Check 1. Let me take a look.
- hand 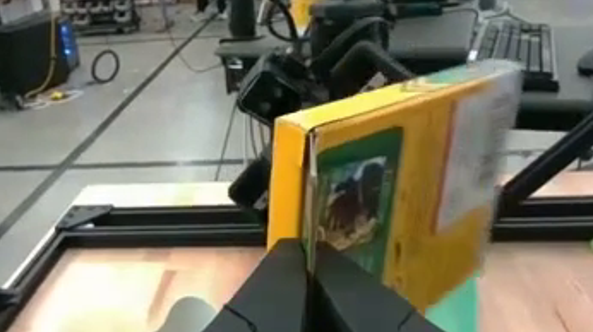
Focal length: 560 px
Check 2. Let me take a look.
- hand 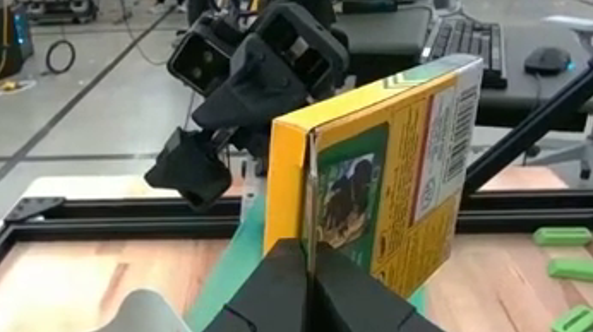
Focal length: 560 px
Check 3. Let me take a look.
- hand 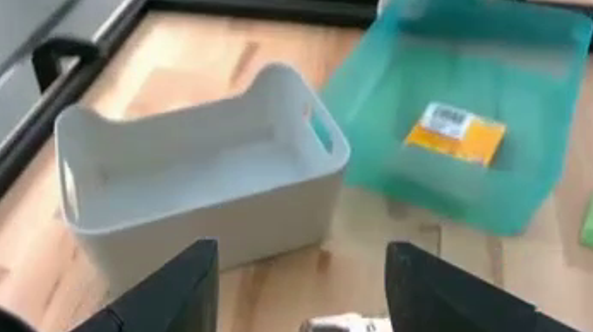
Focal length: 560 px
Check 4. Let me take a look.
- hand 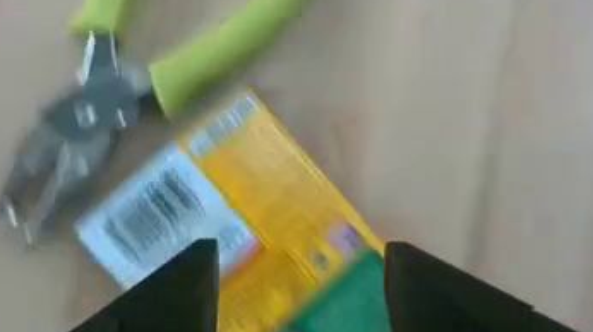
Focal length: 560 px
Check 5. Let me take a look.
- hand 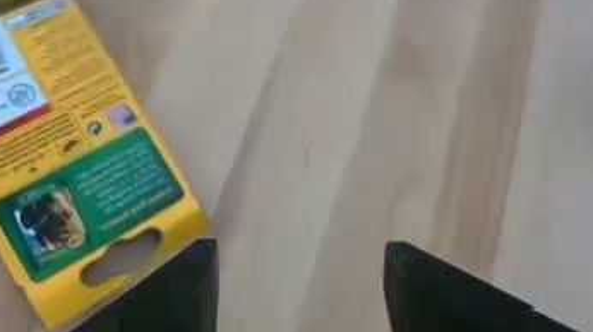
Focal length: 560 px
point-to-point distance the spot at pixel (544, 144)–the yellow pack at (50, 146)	227 mm
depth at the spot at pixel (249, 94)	239 mm
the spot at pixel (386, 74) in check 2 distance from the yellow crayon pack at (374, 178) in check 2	868 mm
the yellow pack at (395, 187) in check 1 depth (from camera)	130 mm
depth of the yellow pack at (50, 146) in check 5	196 mm
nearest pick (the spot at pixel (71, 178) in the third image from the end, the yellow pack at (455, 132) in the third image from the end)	The spot at pixel (71, 178) in the third image from the end
